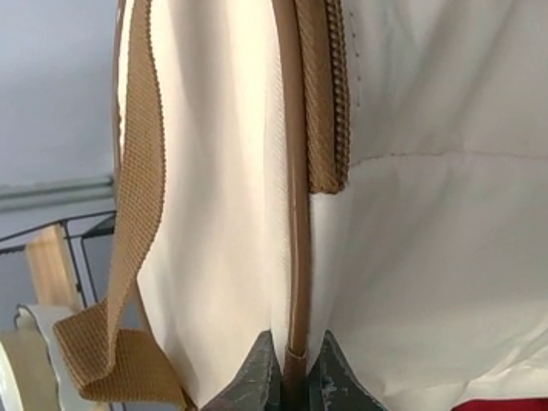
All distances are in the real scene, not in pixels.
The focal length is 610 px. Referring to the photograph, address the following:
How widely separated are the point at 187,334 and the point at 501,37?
121mm

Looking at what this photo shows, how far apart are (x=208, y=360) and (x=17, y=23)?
0.564 meters

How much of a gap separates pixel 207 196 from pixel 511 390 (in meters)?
0.122

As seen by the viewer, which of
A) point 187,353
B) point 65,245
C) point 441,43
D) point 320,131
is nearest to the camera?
point 320,131

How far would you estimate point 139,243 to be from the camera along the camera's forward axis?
0.590 ft

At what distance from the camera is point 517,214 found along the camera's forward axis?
156 millimetres

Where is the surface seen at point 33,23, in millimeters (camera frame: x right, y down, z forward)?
(-241, -182, 640)

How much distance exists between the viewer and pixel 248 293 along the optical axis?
0.150m

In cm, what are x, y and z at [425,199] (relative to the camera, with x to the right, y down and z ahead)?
(3.6, -0.1, 14.2)

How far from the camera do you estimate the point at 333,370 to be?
0.109m

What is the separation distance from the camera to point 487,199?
0.494 feet

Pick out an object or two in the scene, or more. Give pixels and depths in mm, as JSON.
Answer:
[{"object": "bag", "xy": [547, 147], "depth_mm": 157}]

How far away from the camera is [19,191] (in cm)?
93.8

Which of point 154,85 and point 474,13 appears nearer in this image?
point 474,13

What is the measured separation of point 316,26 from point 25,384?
0.565m

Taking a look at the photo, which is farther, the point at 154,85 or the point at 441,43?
the point at 154,85

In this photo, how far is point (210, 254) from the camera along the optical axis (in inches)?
6.64

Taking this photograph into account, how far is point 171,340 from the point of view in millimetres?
190
